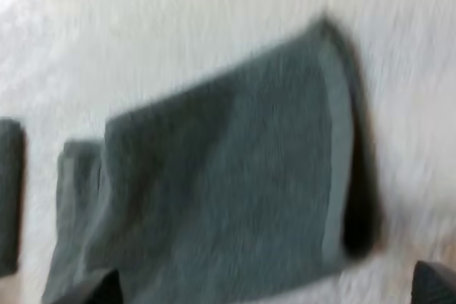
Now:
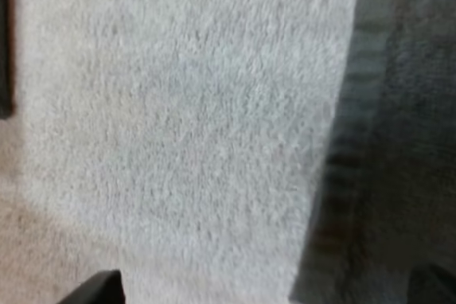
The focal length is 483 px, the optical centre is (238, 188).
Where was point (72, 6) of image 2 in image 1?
[57, 193]
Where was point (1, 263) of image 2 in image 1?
out of view
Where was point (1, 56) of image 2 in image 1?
[12, 230]
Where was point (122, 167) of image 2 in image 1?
hidden
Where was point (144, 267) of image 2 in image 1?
out of view
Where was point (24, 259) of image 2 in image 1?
out of view
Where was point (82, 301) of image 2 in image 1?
on the gripper
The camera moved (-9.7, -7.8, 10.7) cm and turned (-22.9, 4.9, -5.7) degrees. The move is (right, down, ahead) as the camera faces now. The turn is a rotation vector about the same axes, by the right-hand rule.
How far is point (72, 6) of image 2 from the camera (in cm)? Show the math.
Same point in image 1: (57, 193)
Lens distortion: small
Corrected for the turn = (57, 193) rotated by (22.9, -4.9, 5.7) degrees = (-1, -38)
Disparity in x = -1 - 72 = -73 px
Pixels from centre = -1 - 238 = -239 px
Depth = (focal length · move right - pixels from centre · move ahead) / disparity = (483 · (-9.7) - (-239) · 10.7) / (-73) = (-4685.1 - (-2557.3)) / (-73) = -2127.8 / (-73) = 29.1 cm
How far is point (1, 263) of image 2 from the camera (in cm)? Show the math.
Same point in image 1: out of view, so can't triangulate
Depth by eye ≈ 36.9 cm
